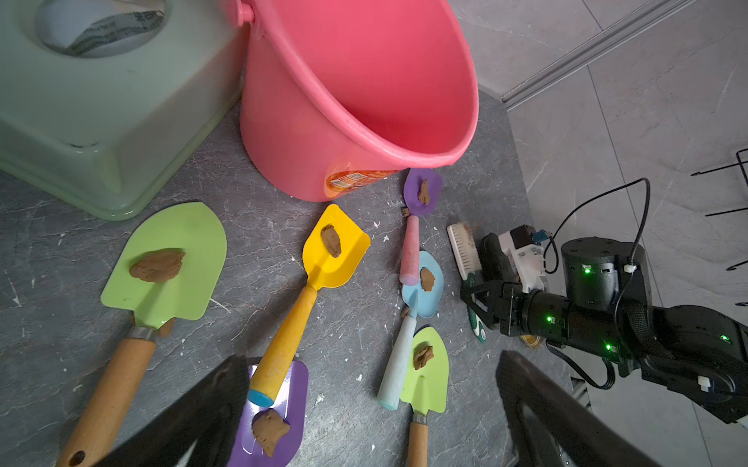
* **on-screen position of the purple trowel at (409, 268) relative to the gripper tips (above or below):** above
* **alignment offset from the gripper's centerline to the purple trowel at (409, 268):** right: 4.7 cm; down: 11.5 cm
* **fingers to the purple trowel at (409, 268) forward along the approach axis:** 21.7 cm
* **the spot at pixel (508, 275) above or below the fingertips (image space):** above
